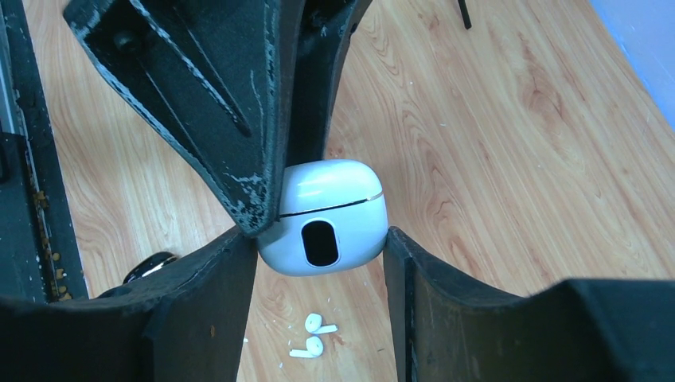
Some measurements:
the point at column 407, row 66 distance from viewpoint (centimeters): 42
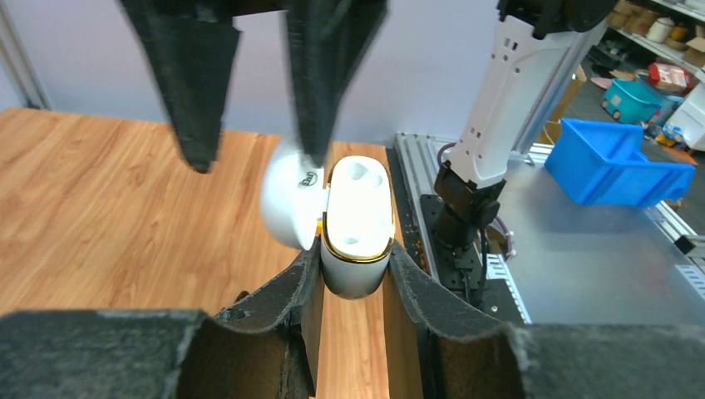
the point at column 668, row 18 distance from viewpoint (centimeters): 356
